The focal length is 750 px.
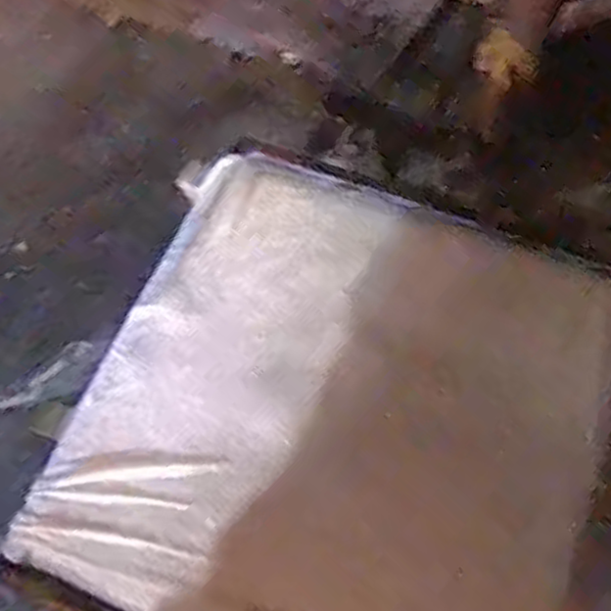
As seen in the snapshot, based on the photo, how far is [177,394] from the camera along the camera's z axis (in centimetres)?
89.4

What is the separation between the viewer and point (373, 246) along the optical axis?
0.911 metres

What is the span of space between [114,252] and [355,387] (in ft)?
2.253

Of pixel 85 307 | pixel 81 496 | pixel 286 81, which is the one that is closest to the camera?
pixel 81 496

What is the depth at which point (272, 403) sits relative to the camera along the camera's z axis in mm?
896

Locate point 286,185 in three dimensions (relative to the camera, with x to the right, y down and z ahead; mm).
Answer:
(-22, -153, 953)

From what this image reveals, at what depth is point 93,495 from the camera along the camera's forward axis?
0.878 metres

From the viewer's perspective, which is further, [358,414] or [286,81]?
[286,81]

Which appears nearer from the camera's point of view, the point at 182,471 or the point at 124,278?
the point at 182,471

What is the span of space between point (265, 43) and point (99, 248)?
0.481m

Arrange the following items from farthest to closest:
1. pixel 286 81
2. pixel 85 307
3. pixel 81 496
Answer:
pixel 85 307 → pixel 286 81 → pixel 81 496

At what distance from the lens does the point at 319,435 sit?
915mm

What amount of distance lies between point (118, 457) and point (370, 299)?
1.024 feet

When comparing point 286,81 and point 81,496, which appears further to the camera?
point 286,81

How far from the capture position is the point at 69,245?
4.759ft

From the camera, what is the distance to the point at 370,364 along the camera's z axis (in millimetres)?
910

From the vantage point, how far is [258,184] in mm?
955

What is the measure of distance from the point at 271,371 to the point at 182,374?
3.80 inches

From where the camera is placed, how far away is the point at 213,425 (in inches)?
35.00

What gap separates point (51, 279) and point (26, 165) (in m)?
0.211

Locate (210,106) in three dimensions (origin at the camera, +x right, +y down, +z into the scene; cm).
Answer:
(-16.8, -35.9, 135.2)

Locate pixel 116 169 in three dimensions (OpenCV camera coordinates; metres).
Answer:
(-0.338, -0.254, 1.430)

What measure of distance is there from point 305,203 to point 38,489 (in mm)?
409
